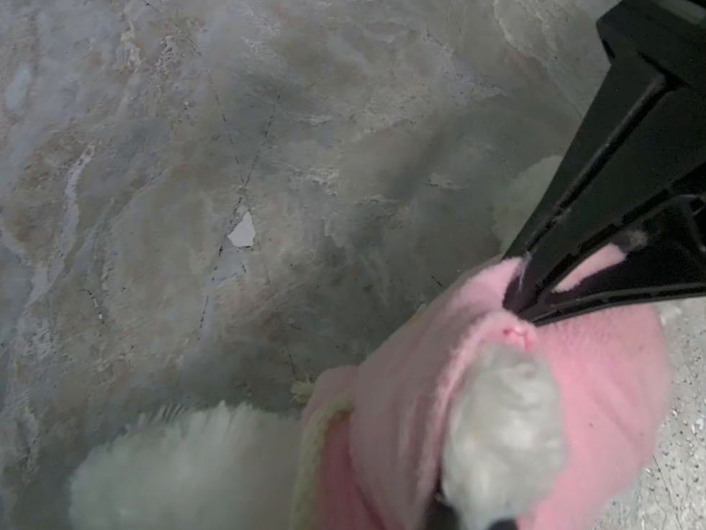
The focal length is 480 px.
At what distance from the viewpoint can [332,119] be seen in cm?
32.4

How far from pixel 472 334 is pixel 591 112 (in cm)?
7.4

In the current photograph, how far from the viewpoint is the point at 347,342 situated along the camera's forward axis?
27.0 centimetres

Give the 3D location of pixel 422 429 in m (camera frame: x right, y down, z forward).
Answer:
(0.013, 0.027, 0.088)

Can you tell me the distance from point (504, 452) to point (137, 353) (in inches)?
9.49

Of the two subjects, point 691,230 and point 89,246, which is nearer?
point 691,230

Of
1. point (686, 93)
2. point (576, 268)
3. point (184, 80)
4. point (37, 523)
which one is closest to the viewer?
point (686, 93)

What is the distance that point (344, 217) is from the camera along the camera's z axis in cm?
29.8

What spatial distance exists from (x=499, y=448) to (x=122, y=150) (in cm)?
31.2

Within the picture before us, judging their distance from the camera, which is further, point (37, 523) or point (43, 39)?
point (43, 39)

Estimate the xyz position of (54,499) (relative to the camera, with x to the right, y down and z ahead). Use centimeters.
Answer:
(-12.9, 9.7, 26.4)

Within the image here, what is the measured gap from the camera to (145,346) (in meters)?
0.28

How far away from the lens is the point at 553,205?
12.9cm

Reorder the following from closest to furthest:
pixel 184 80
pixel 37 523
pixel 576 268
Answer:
pixel 576 268 → pixel 37 523 → pixel 184 80

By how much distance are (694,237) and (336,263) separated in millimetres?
198

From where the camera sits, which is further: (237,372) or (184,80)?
(184,80)

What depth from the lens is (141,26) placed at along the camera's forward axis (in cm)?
37.1

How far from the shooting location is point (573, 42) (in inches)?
12.91

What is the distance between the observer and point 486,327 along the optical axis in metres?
0.11

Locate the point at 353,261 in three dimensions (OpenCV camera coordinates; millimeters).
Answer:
(3, -3, 286)

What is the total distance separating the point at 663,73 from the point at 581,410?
0.09 metres

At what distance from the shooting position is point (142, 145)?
0.33 metres

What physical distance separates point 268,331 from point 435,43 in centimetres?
21.8
